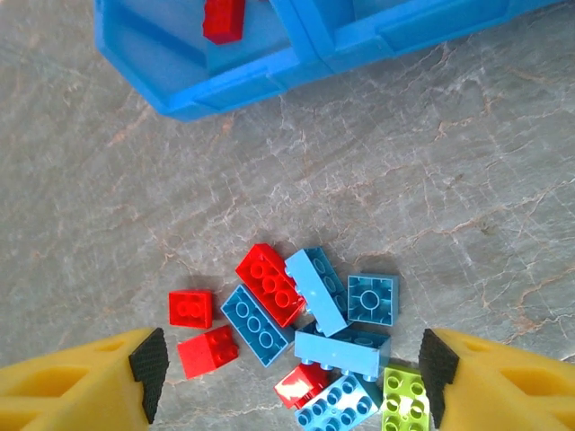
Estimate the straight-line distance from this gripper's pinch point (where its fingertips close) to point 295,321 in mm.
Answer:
210

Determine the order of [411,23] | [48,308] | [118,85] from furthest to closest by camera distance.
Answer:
[48,308] > [118,85] > [411,23]

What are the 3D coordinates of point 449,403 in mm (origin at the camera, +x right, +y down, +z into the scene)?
(36, 43, 78)

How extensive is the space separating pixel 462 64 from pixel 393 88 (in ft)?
0.158

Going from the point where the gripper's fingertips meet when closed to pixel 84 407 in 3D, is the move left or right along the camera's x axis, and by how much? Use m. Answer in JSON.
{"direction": "left", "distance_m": 0.036}

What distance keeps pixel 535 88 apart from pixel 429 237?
0.377 ft

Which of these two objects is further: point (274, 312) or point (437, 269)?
point (274, 312)

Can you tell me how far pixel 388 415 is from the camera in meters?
0.249

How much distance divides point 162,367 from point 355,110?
0.236 m

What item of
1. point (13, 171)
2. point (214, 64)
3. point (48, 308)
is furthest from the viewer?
point (13, 171)

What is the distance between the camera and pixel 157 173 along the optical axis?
1.258ft

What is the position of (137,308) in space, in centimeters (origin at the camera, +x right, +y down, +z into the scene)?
(-17.4, 10.8, 39.3)

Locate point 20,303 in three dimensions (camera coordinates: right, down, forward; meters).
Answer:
(-0.405, 0.135, 0.520)

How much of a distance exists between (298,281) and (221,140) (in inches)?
6.41

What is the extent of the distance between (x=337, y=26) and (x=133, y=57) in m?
0.159

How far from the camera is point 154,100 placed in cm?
29.1

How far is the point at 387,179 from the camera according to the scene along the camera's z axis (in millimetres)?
263

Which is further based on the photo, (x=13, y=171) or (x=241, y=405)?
(x=13, y=171)

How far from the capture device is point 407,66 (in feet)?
0.846

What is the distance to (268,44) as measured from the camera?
12.42 inches

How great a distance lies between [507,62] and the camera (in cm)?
22.7

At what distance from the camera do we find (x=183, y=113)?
12.07 inches

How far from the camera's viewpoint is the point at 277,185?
12.18 inches

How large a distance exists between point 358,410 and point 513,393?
21.6 cm

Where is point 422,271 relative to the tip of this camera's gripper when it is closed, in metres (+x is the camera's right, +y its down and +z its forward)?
(0.093, 0.007, 0.156)

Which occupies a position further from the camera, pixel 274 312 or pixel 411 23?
pixel 274 312

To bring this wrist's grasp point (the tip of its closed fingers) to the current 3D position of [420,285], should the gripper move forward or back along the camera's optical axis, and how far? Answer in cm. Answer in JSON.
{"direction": "forward", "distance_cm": 15.6}
